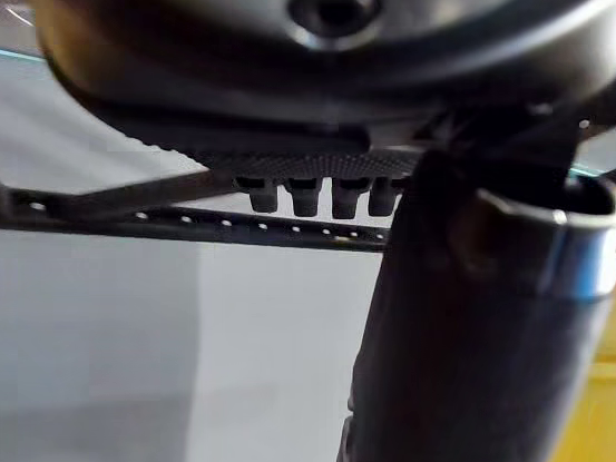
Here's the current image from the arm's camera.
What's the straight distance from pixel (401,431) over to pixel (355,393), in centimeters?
Approx. 1.5 centimeters.
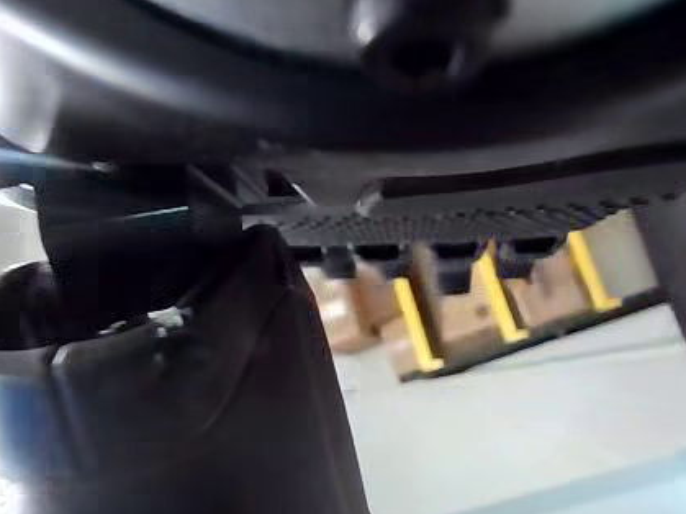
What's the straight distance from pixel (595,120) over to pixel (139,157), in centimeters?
Approx. 5.5 centimeters.
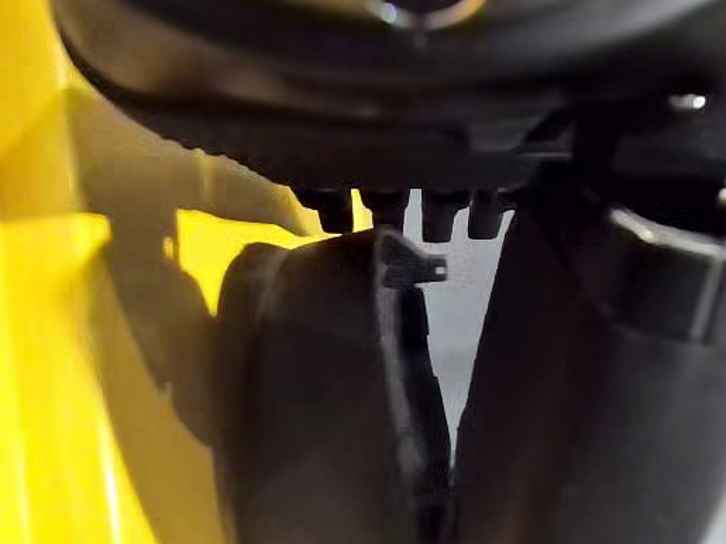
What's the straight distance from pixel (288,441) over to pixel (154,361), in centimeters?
Approx. 3.2 centimeters.
